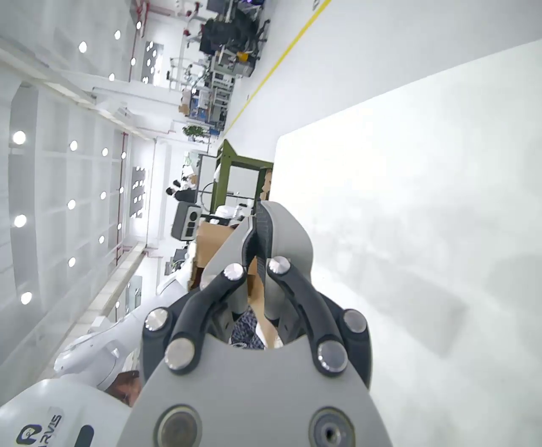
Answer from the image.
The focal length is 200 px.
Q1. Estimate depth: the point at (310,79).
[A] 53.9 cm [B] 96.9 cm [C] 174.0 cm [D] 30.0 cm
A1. C

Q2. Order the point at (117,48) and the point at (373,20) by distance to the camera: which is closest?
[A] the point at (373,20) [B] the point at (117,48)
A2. A

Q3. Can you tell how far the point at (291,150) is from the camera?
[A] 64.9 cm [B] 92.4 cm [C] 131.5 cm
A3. A

